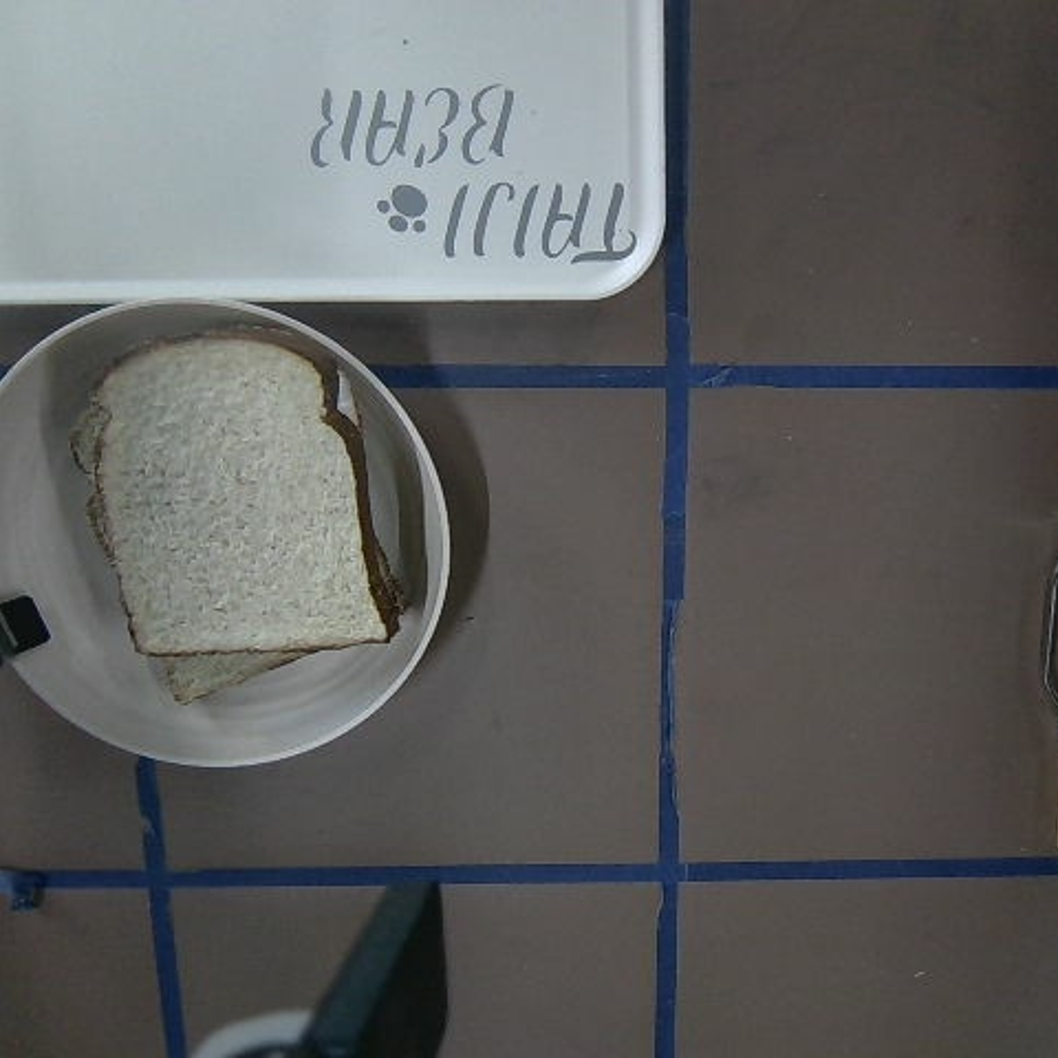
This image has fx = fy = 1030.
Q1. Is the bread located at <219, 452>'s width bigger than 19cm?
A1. No.

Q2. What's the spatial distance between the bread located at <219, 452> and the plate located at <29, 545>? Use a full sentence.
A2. distance from the bread located at <219, 452> to the plate located at <29, 545> is roughly 11cm

